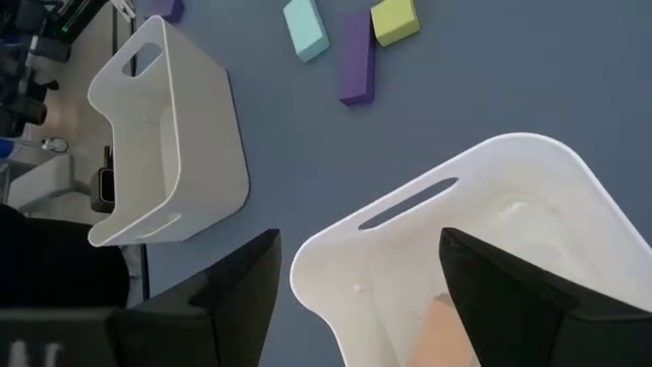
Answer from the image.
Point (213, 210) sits 11.4 inches from the camera.
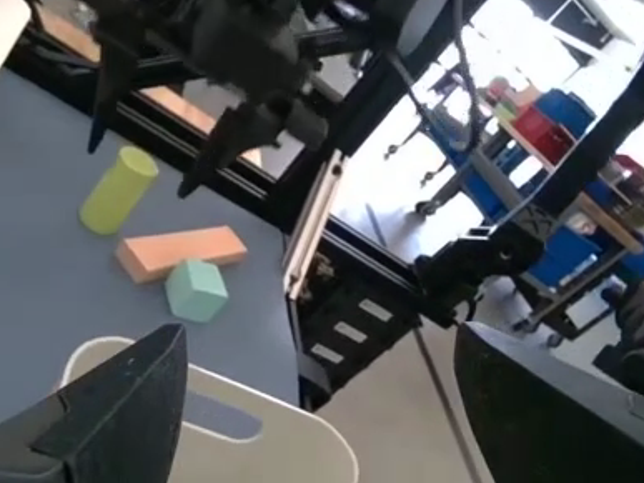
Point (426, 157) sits 186.3 inches from the camera.
